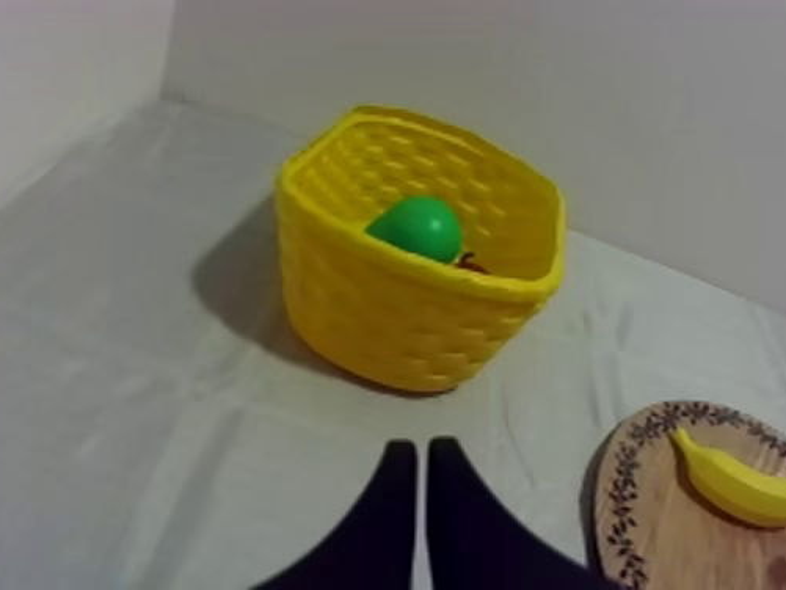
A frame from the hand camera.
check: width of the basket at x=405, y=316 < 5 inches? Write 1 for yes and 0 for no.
0
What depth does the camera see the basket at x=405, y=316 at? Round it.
34 centimeters
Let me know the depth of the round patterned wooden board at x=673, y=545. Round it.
34 centimeters
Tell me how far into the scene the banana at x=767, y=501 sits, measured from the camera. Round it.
37 centimeters
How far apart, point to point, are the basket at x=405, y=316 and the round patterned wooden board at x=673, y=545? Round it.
23 centimeters
